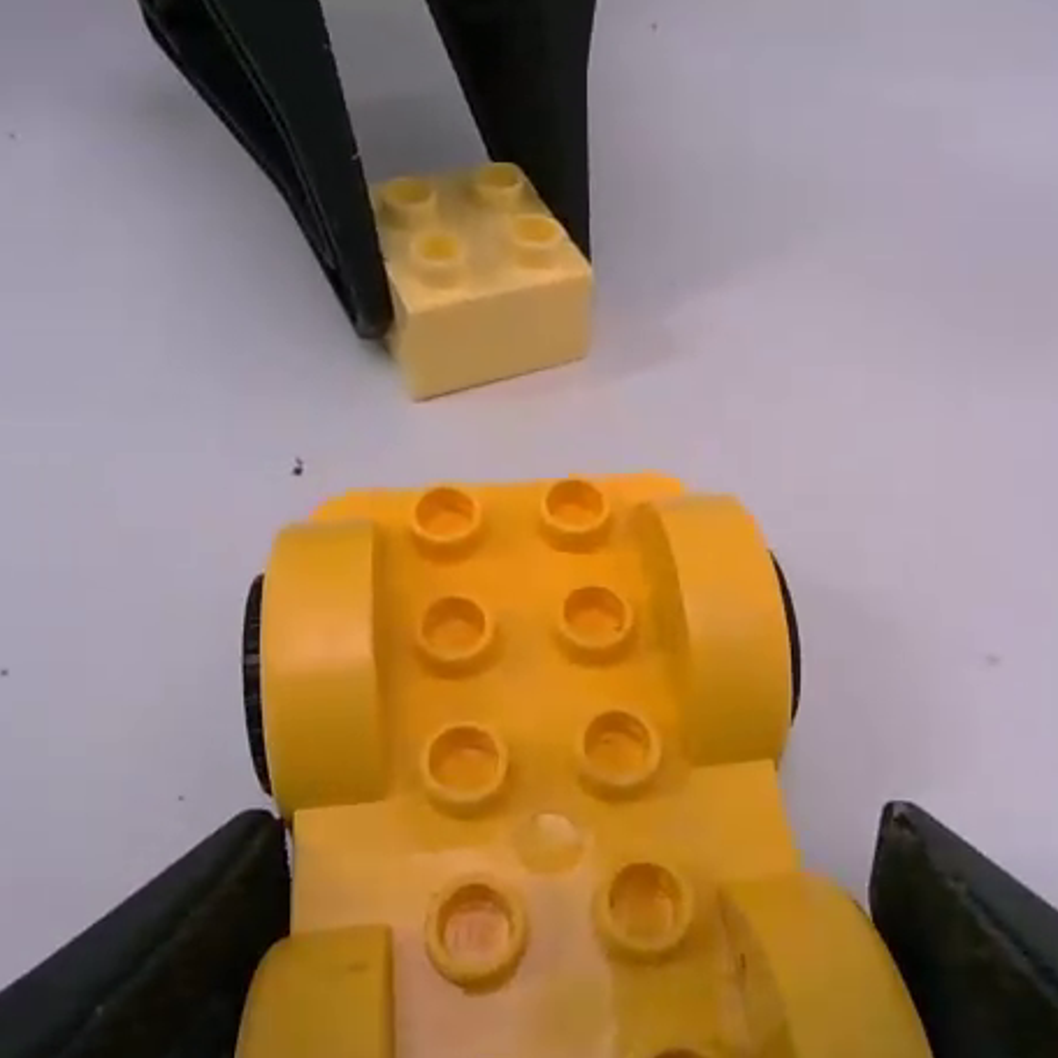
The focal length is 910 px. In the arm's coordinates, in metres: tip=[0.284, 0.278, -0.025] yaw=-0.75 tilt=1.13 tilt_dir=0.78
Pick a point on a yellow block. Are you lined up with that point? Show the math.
Yellow block: at (488, 277)
Where the gripper would land if lowered vertically: (577, 859)
Error right in the image ≈ -0.014 m
Error up in the image ≈ 0.090 m
Image right, in the arm's axes = (cos(yaw), sin(yaw)) = (cos(-0.75), sin(-0.75)) = (0.732, -0.682)
Image up, in the arm's axes = (-sin(yaw), cos(yaw)) = (0.682, 0.732)
Move = error right × image right + error up × image up = -0.014 × (0.732, -0.682) + 0.090 × (0.682, 0.732) = (0.051, 0.075) m
New position = tip + move = (0.284, 0.278) + (0.051, 0.075) = (0.335, 0.353) m
Distance to move = √(0.051² + 0.075²) = 0.091 m
Lined up (within 0.02 m)? 0.091 ≥ 0.02, so no
